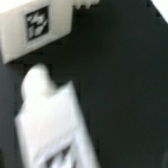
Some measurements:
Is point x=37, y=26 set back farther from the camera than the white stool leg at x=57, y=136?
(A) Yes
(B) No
(A)
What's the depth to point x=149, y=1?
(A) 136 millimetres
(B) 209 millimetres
(B)
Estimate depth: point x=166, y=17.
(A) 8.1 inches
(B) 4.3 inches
(A)
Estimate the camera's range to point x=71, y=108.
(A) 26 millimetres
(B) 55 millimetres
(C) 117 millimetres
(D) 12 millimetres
(C)
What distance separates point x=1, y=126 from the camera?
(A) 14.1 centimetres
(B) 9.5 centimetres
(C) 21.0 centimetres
(A)
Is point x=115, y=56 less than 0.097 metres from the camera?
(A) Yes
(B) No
(B)
